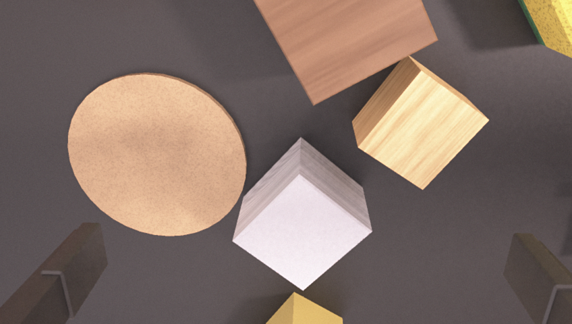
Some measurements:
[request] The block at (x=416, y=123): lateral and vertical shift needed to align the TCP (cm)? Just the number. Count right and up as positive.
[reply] [+5, +0]
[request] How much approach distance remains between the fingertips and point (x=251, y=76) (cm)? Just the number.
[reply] 14
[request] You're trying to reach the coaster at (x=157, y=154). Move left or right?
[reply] left
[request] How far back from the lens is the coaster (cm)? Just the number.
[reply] 25
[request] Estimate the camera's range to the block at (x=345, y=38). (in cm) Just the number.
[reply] 17
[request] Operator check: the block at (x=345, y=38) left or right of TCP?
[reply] right
